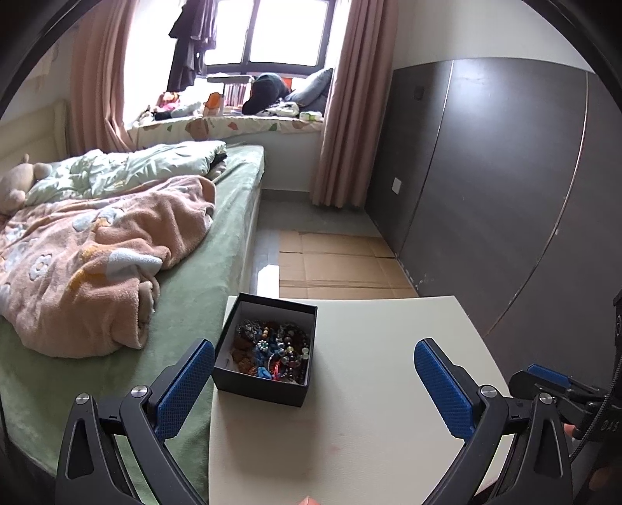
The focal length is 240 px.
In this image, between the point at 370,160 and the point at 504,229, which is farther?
the point at 370,160

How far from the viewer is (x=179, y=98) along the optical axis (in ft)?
5.486

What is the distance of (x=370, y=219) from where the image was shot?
5.742 ft

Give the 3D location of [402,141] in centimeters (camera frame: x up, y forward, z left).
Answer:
(78.2, 123.2, -54.8)

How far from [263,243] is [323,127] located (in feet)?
2.833

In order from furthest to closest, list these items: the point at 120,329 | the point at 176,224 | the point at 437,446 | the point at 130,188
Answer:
the point at 130,188 → the point at 176,224 → the point at 120,329 → the point at 437,446

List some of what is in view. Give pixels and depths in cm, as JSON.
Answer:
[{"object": "bed", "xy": [186, 310], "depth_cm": 32.9}, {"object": "black open box", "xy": [261, 392], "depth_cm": 22.9}, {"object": "dark wardrobe wall", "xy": [505, 175], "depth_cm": 56.5}, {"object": "cream table", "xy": [369, 388], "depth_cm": 27.6}]

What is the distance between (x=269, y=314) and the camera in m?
0.314

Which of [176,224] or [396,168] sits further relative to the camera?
[396,168]

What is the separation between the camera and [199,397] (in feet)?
0.764

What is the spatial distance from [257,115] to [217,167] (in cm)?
101.2

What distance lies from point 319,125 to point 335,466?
5.731 ft

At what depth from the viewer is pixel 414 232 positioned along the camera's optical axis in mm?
1179

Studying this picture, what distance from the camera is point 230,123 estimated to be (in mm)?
1361

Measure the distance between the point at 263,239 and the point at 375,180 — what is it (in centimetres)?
94.1

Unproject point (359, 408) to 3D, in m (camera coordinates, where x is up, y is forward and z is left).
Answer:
(-0.167, 0.253, -0.056)

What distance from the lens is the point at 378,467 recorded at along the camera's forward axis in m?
0.190

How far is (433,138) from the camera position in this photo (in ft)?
3.107
